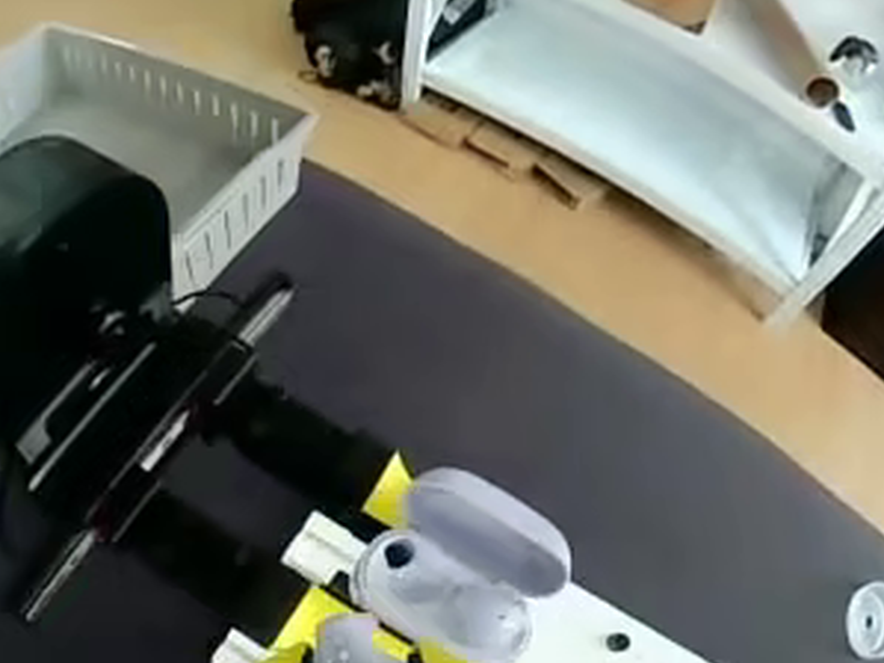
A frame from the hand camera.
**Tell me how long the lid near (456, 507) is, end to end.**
roughly 48 mm

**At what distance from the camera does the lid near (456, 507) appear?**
roughly 155 mm

